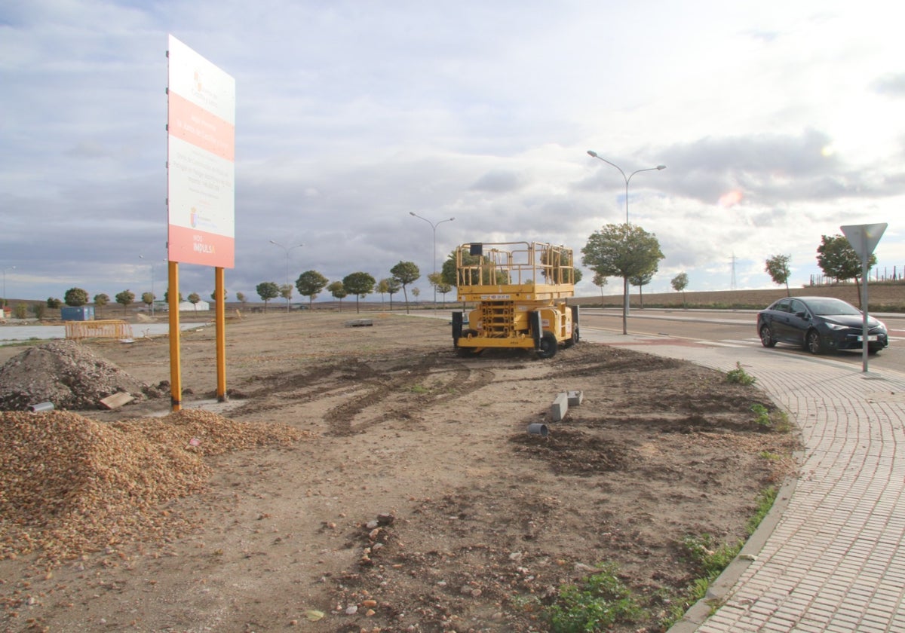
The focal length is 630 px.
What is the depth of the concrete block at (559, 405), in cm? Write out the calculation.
Endpoints: (559, 393), (559, 421)
Physical size ≈ 35.8 cm
Apparent size = 421 - 393 = 28 px
Depth = focal length * physical size / apparent size = 630 * 35.8 / 28 = 805.5 cm
